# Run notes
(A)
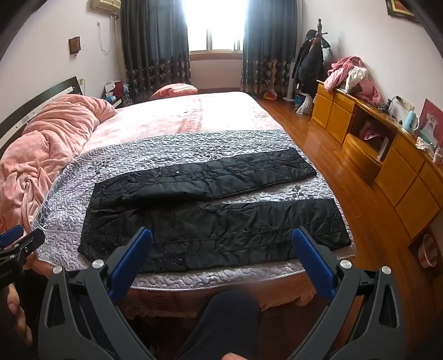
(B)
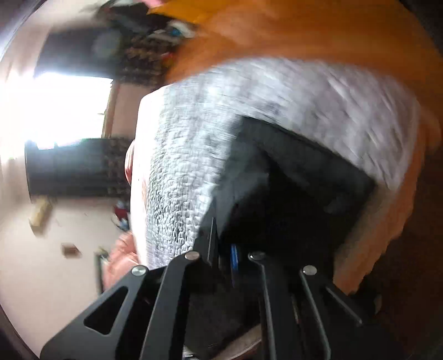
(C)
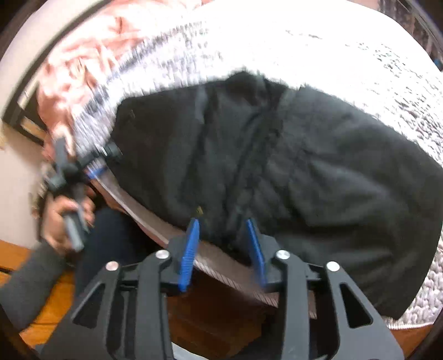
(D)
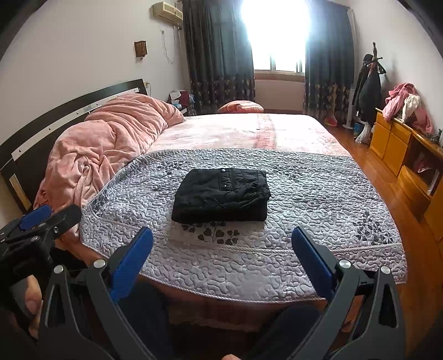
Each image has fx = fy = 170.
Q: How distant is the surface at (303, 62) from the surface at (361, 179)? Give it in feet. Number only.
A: 10.4
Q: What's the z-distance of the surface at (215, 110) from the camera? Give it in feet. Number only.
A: 11.1
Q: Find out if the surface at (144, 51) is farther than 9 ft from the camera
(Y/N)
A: N
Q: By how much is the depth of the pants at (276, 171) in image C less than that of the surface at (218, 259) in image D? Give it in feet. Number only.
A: 1.0
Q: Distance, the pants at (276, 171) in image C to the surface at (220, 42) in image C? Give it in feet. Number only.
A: 1.4
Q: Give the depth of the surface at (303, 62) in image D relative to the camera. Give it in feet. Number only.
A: 8.3
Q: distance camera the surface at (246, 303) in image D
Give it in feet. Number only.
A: 1.2
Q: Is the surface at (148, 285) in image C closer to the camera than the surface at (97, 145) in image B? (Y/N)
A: Y
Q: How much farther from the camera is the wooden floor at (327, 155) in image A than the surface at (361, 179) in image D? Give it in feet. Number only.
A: 3.3
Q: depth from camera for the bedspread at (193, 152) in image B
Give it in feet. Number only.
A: 1.3
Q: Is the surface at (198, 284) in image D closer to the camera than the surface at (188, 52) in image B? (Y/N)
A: Y
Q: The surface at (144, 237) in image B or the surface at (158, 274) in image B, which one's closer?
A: surface at (158, 274) in image B
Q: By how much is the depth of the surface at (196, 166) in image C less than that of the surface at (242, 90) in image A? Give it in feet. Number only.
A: 9.9
